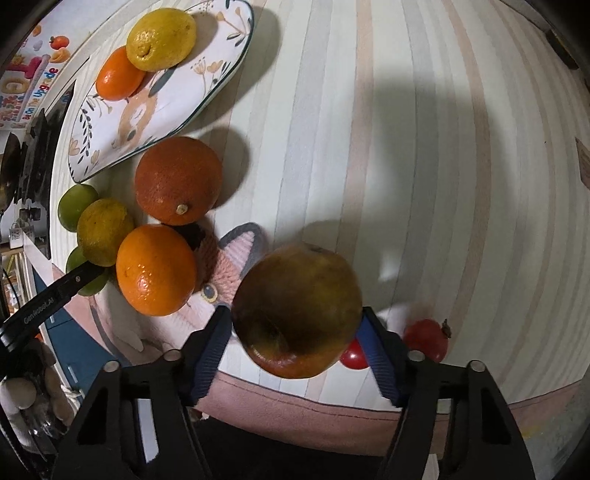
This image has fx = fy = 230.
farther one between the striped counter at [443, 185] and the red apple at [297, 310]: the striped counter
